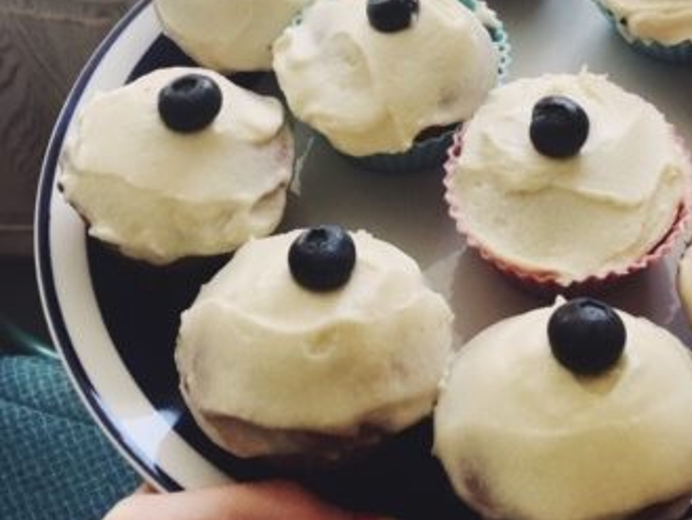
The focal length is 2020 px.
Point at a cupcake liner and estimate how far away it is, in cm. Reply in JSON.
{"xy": [596, 278], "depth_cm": 55.2}
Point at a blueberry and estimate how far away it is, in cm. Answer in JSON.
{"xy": [585, 335], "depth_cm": 49.4}
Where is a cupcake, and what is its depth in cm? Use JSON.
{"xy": [577, 432], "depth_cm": 49.4}
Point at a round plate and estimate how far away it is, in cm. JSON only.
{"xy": [409, 213], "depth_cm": 59.4}
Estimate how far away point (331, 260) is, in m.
0.519
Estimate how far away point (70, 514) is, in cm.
65.7
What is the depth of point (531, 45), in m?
0.632
